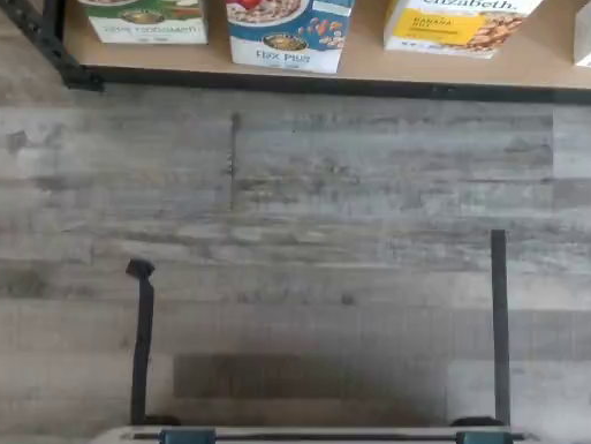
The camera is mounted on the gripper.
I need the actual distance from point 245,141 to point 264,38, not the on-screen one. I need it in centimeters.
18.2
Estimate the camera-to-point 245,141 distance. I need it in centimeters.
91.6
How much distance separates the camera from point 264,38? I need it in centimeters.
76.2
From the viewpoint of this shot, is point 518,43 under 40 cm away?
No.
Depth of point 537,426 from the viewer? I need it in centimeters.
88.6
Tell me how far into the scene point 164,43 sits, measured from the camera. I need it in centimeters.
83.2
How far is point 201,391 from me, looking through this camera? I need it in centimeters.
88.1
